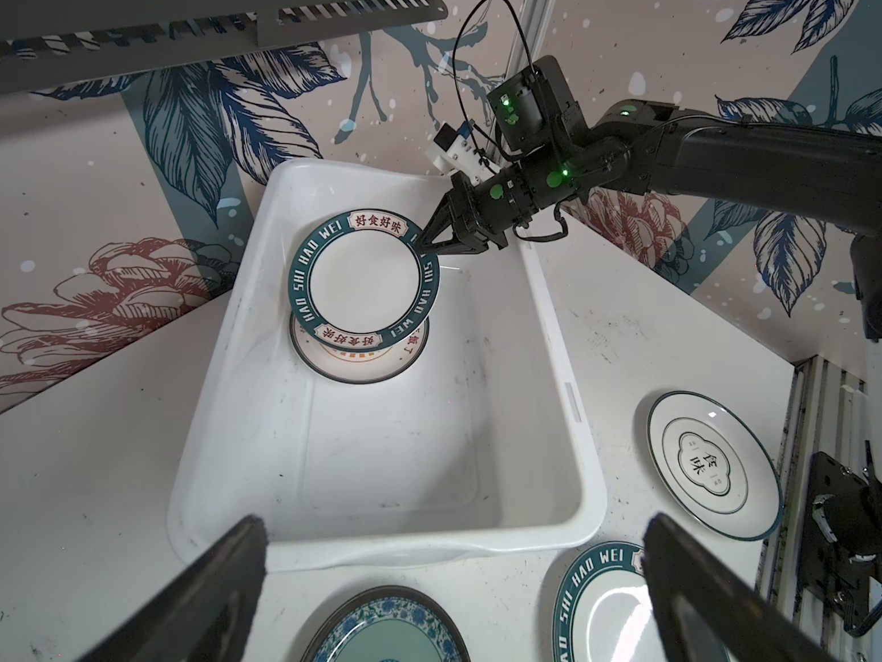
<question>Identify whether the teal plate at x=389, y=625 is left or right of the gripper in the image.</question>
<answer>Hmm, left.</answer>
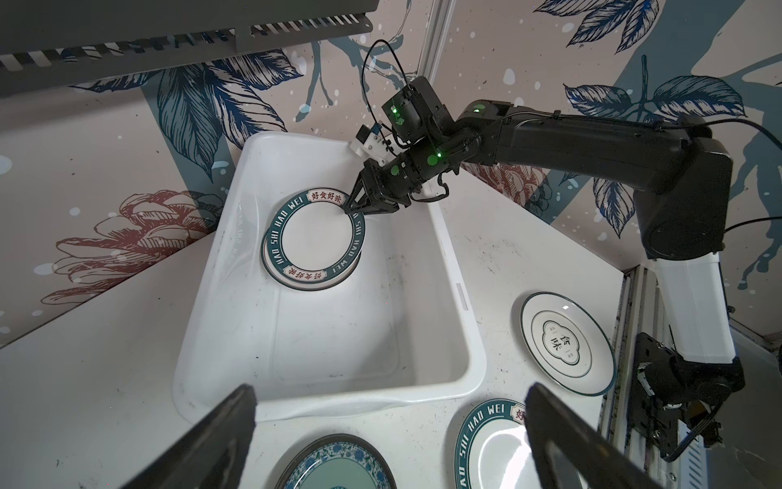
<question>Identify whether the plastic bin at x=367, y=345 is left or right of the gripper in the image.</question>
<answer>Hmm, left.</answer>
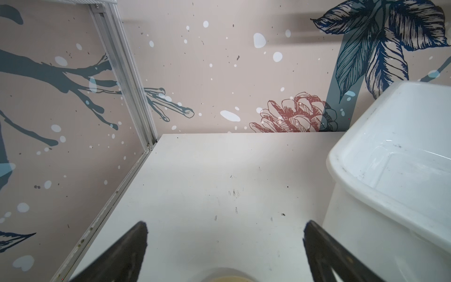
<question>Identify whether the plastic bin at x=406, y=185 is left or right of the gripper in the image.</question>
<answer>Hmm, right.</answer>
